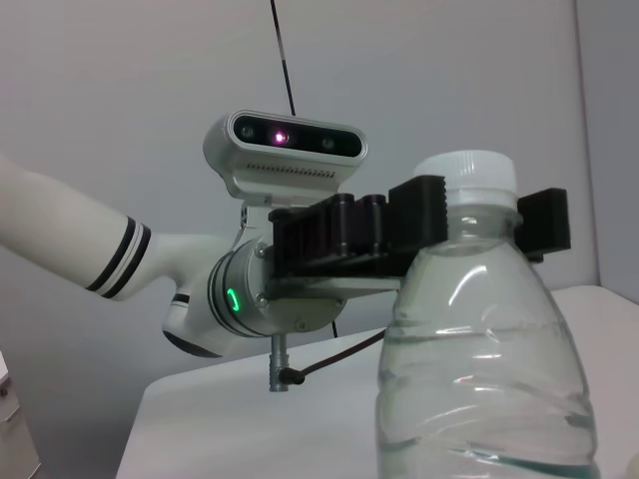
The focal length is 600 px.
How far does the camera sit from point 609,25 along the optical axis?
671mm

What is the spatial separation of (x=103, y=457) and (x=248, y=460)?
13.29 inches

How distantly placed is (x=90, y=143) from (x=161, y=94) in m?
0.101

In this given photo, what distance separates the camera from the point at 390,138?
2.485ft

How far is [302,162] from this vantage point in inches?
11.83

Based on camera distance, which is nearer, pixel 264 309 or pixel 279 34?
pixel 264 309

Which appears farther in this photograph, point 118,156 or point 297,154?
point 118,156

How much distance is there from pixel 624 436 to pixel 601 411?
0.040 metres

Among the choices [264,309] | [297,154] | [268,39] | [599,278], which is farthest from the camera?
[599,278]

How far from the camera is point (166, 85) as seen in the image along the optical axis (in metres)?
0.710

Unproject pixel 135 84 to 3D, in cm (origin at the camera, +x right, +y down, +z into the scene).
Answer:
(-22.1, -18.2, 70.6)

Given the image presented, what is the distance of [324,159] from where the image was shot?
302 mm

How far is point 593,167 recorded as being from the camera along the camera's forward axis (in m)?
0.765

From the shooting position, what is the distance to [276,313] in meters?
0.248

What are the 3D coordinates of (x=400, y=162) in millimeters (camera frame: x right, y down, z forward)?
(94, -100, 766)

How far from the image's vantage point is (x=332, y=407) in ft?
2.031

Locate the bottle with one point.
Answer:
(479, 370)

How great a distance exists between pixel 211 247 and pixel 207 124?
13.45 inches
